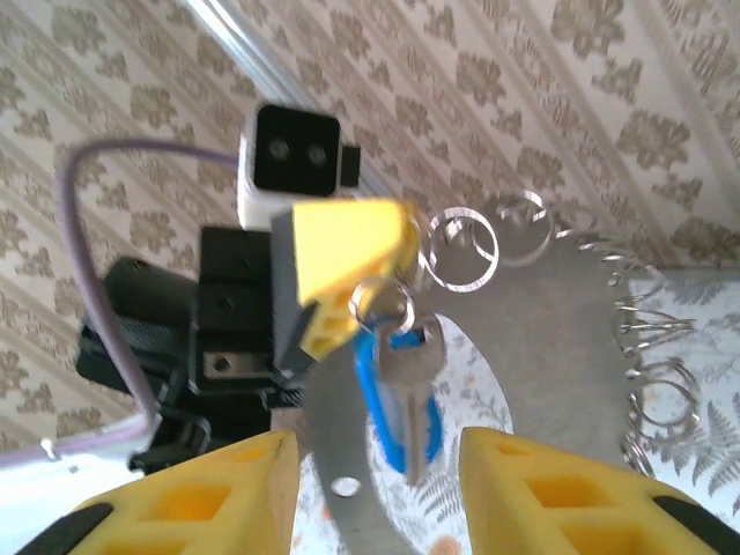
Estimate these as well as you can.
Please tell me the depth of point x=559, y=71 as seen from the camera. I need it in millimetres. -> 446 millimetres
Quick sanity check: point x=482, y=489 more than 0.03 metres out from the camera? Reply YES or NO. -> YES
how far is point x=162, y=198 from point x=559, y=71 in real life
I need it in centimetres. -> 58.8 centimetres
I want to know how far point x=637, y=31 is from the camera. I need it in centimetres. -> 37.3 centimetres
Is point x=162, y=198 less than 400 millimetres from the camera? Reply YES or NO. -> NO
